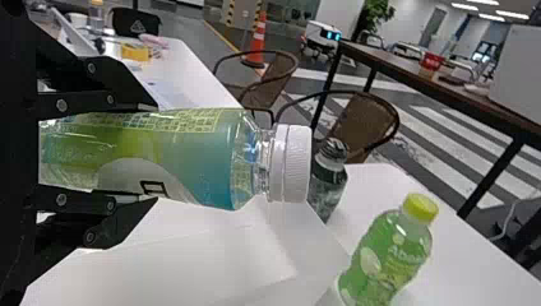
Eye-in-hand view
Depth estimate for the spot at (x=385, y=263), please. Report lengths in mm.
280mm
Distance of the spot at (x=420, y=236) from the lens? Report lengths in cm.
26.6cm
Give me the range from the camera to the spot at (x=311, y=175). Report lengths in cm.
38.8cm
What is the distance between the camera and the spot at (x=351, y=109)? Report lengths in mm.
1536mm
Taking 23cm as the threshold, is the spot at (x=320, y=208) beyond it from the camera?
yep
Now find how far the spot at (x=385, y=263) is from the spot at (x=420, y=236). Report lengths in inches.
1.7in
